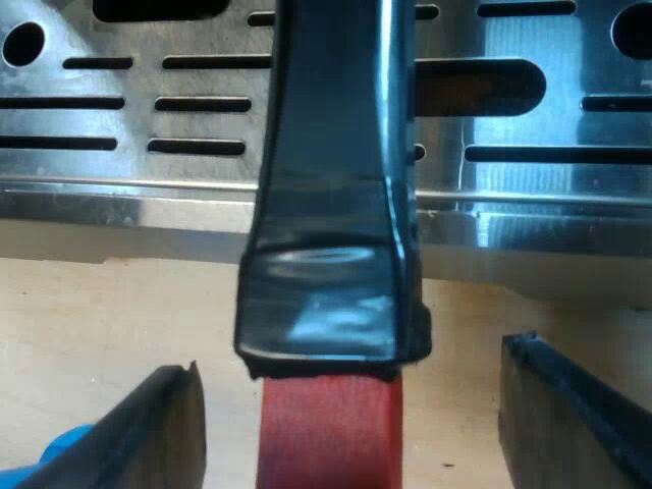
Prompt: Of pixel (334, 371) and pixel (168, 226), which has the smaller depth?
Response: pixel (334, 371)

Prompt: How much distance separates the camera from the silver slotted drip tray at (571, 51)?
Response: 188 mm, roughly.

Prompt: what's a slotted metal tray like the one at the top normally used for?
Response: It's normally used to let spilled liquid drain through while cups or other items sit on top.

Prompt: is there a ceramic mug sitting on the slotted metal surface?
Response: No, there's no mug on the slotted metal surface.

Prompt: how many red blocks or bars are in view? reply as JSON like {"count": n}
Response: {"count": 1}

